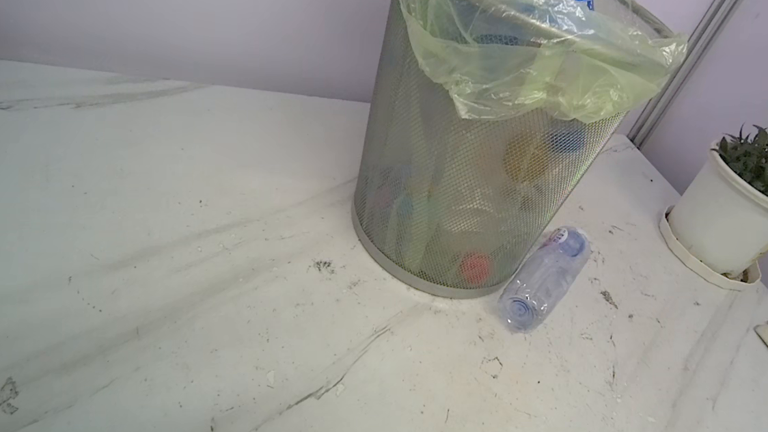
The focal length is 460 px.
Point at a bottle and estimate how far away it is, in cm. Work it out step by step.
Position in the image: (544, 277)
Endpoints: (524, 261), (563, 295)
Size in the image = √((563 - 524)² + (295 - 261)²) = 52 px
True size ≈ 5.4 cm
Distance from the camera = focal length · true size / size in the image = 460 · 5.4 / 52 = 47.8 cm
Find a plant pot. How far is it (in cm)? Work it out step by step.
Position in the image: (726, 220)
Endpoints: (709, 267), (759, 192)
Size in the image = √((759 - 709)² + (267 - 192)²) = 90 px
True size ≈ 12.8 cm
Distance from the camera = focal length · true size / size in the image = 460 · 12.8 / 90 = 65.4 cm
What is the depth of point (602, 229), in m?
0.695
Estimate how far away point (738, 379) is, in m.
0.559
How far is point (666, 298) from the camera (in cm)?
62.6
